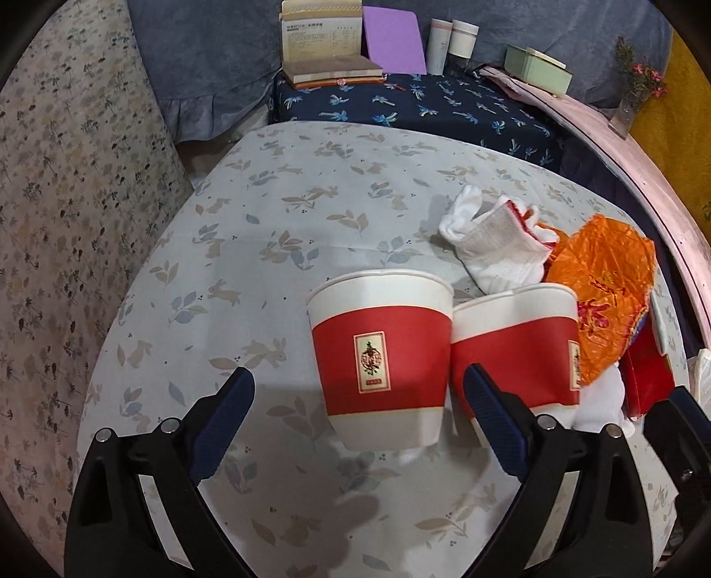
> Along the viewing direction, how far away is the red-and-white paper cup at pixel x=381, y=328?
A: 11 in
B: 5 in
B
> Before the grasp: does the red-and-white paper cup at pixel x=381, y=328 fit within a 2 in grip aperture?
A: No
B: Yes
A
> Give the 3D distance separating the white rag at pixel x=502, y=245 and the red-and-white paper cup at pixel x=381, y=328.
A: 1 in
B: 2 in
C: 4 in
C
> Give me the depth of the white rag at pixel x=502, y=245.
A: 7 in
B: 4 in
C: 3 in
A
